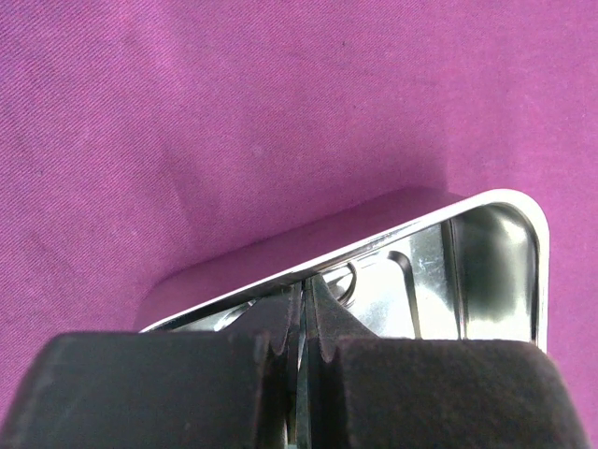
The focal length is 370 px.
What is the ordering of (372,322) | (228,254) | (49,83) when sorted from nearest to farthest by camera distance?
1. (49,83)
2. (228,254)
3. (372,322)

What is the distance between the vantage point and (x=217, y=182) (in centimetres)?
13.0

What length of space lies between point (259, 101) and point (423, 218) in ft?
0.226

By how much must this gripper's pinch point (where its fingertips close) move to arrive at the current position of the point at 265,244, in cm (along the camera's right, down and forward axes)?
(-1.4, -1.2, -1.3)

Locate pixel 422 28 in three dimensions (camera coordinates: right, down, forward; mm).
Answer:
(45, -76, 138)

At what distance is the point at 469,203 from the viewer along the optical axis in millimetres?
120

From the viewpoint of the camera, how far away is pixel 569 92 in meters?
0.170

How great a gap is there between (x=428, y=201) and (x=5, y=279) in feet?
0.484

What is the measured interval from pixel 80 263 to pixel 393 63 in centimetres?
13.4

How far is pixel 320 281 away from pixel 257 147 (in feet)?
0.171

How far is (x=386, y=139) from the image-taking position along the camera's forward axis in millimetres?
147

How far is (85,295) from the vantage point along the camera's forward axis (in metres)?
0.126

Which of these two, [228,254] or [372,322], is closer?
[228,254]

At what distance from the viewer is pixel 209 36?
0.381ft

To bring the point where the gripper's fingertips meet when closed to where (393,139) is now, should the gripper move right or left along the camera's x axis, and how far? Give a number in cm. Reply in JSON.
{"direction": "right", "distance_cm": 3.7}

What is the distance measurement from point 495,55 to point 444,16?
3.0 centimetres

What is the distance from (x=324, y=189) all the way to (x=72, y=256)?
3.65 inches

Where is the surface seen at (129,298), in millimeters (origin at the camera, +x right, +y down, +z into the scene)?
(-63, 26, 131)

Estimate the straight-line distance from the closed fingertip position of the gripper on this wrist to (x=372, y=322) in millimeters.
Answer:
44

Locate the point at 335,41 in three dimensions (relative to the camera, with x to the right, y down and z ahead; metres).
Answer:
(0.011, -0.066, 0.129)

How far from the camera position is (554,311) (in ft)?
0.701

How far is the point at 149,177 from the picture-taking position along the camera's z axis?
0.122 metres

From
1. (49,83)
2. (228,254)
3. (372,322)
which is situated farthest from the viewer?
(372,322)

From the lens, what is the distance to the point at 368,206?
14.9 centimetres

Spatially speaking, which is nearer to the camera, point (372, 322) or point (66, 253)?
point (66, 253)

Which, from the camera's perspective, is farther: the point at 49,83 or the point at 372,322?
the point at 372,322

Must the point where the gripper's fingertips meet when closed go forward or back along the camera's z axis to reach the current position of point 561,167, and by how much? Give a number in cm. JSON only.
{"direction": "forward", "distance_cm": 3.3}
